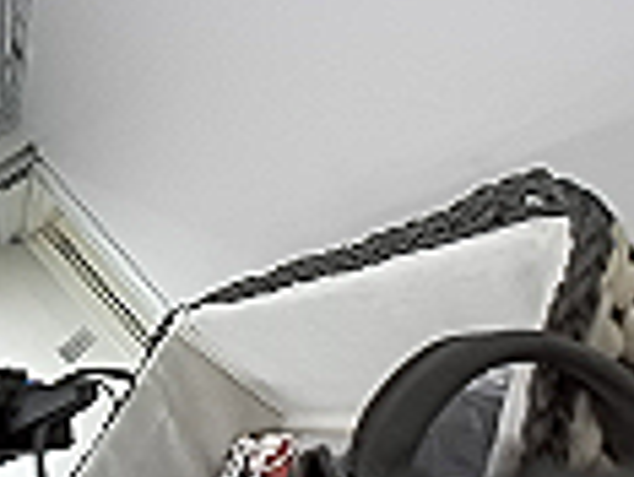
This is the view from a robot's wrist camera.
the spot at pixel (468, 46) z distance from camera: 399 millimeters
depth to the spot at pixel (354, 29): 453 millimeters
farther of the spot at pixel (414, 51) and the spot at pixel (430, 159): the spot at pixel (430, 159)
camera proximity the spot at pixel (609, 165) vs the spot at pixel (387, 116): the spot at pixel (609, 165)
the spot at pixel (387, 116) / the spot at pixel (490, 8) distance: 147 millimeters
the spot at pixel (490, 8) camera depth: 370 millimeters
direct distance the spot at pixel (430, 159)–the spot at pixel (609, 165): 156 millimeters
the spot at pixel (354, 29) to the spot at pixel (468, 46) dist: 110 millimeters
